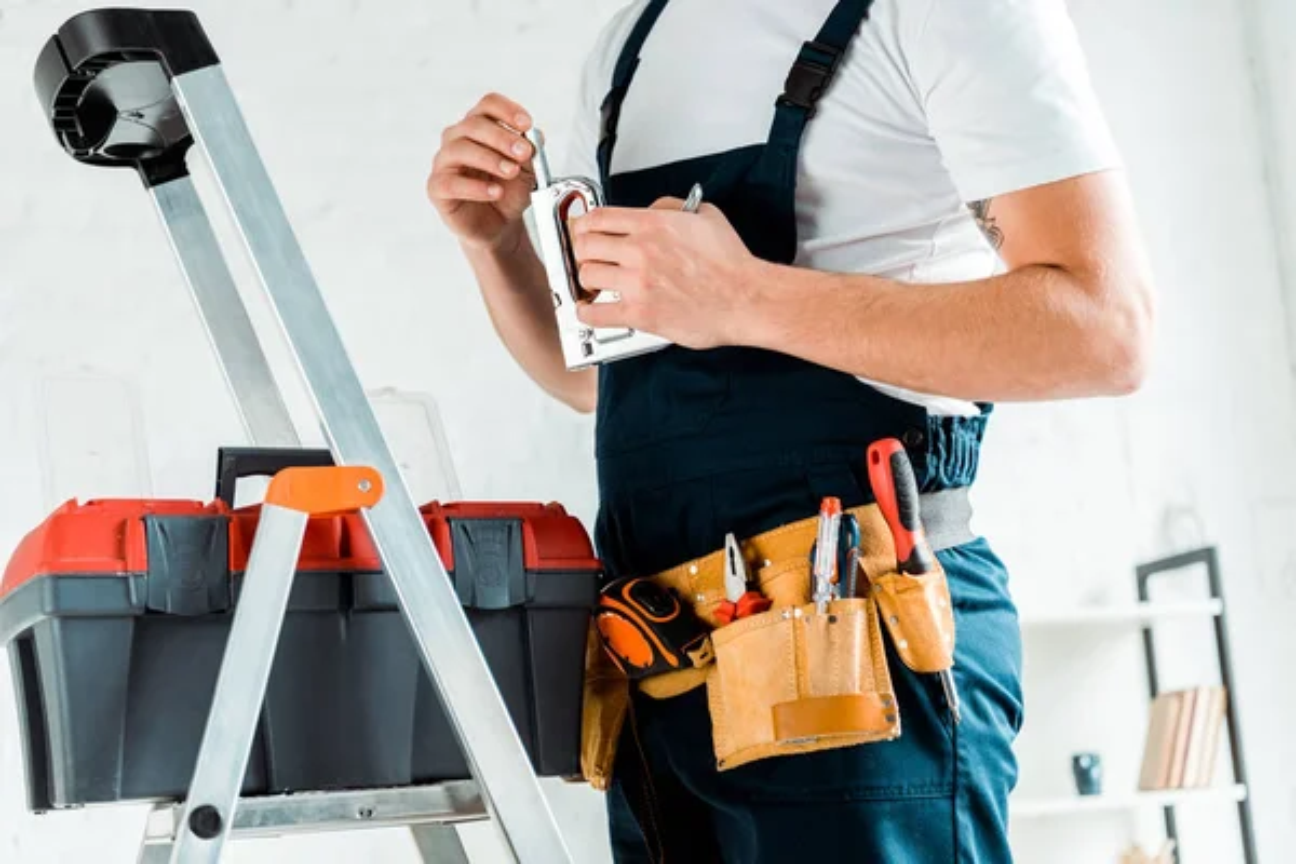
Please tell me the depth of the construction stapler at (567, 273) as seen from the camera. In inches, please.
~90.6 inches
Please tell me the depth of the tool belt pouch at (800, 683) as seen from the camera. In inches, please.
~86.1 inches
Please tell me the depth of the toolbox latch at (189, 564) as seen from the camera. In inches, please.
~81.3 inches
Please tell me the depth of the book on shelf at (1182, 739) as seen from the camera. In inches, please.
~176.5 inches
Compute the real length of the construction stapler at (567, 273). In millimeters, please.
~218 millimeters
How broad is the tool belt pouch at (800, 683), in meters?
~0.155 meters
